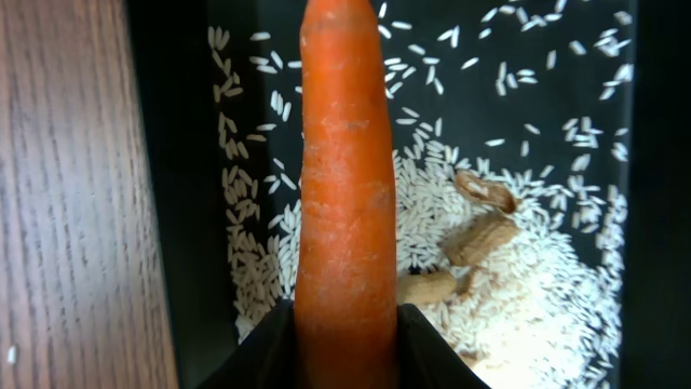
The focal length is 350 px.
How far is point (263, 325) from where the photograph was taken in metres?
0.077

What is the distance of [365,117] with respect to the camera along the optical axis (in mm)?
78

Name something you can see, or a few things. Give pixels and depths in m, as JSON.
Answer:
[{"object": "black tray", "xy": [184, 195], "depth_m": 0.106}, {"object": "small orange carrot", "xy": [346, 162], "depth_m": 0.077}]

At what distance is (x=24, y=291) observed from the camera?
0.120 m

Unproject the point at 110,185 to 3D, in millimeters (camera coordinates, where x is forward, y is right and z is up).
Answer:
(121, -82, 3)

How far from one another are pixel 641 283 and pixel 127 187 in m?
0.209

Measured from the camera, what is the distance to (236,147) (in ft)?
0.402

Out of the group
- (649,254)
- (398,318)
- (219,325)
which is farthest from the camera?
(649,254)

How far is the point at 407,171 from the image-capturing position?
0.132 m

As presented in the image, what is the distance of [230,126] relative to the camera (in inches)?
4.78

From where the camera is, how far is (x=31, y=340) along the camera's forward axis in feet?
0.402

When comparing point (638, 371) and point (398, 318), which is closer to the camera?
point (398, 318)

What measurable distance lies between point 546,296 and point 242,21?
0.526ft

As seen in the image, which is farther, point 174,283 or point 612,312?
point 612,312

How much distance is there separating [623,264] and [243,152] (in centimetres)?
16.8

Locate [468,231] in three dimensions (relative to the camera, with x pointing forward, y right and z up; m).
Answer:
(0.136, 0.047, -0.014)

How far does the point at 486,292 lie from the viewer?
5.42 inches

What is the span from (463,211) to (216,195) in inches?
3.63
